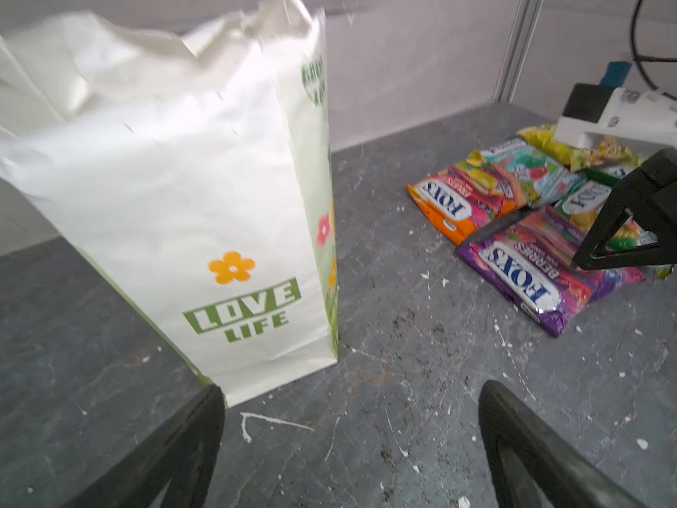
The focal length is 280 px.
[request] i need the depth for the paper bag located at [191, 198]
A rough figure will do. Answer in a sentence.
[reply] The depth of the paper bag located at [191, 198] is 14 cm.
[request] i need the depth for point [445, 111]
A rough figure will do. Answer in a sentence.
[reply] The depth of point [445, 111] is 69 cm.
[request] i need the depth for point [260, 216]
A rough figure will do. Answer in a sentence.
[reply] The depth of point [260, 216] is 16 cm.
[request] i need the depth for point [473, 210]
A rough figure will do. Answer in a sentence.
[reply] The depth of point [473, 210] is 39 cm.
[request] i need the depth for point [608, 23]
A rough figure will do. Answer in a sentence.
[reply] The depth of point [608, 23] is 51 cm.
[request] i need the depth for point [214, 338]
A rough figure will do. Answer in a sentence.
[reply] The depth of point [214, 338] is 21 cm.
